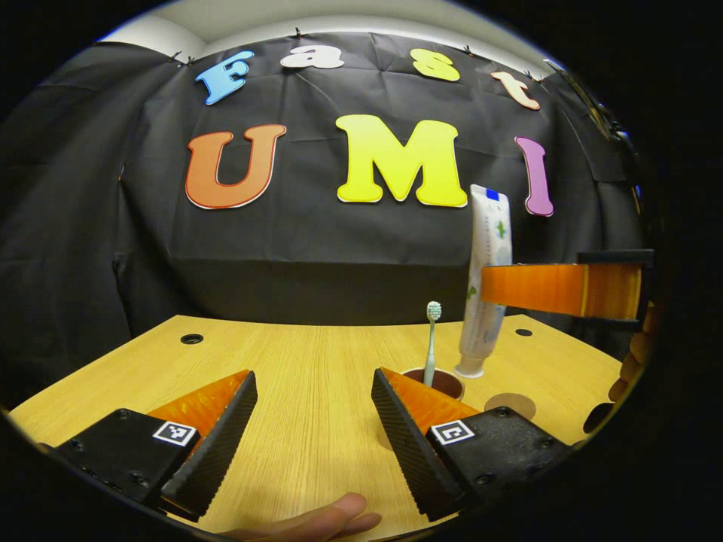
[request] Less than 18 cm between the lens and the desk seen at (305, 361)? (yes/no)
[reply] No.
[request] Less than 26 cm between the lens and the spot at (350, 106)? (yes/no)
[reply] No.
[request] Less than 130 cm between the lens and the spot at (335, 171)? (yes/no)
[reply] Yes.
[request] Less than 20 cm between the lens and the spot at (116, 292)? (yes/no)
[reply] No.
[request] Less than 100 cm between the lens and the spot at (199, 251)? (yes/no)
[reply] Yes.
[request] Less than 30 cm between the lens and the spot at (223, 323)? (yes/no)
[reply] No.
